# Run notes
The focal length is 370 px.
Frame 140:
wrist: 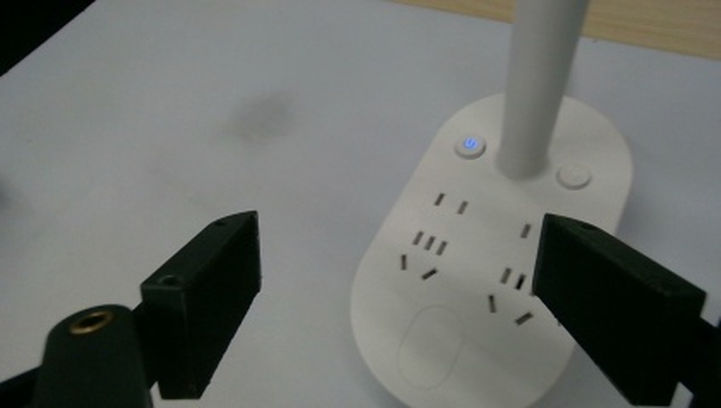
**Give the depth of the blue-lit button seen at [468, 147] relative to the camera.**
7.8 in

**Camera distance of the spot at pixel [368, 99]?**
11.0 in

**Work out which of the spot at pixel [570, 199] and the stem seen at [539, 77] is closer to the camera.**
The stem seen at [539, 77]

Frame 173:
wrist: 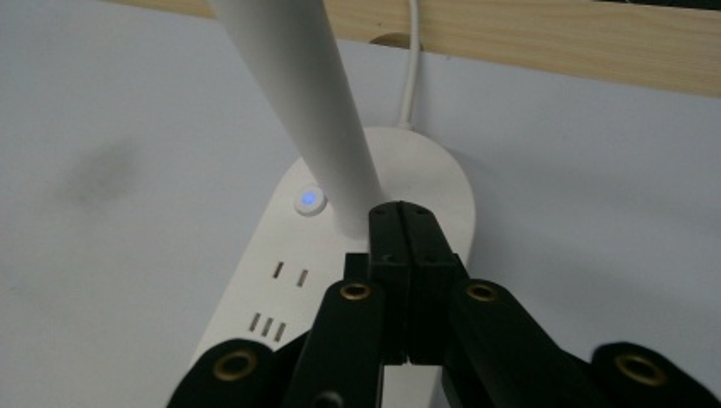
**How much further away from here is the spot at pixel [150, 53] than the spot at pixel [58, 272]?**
3.2 in

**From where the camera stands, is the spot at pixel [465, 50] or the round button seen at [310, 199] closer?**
The round button seen at [310, 199]

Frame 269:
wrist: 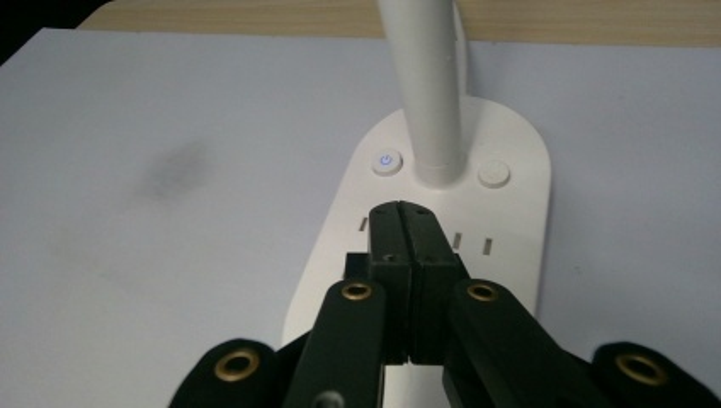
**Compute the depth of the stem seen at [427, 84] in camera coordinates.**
5.0 in

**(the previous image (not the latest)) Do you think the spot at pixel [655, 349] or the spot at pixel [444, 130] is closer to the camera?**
The spot at pixel [655, 349]

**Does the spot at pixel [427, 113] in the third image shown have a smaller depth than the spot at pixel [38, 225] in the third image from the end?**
Yep

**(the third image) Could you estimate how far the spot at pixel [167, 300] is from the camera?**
8.7 in

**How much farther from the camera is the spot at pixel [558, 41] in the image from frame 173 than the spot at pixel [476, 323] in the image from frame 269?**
7.3 in

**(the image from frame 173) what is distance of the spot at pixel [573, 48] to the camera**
9.5 in

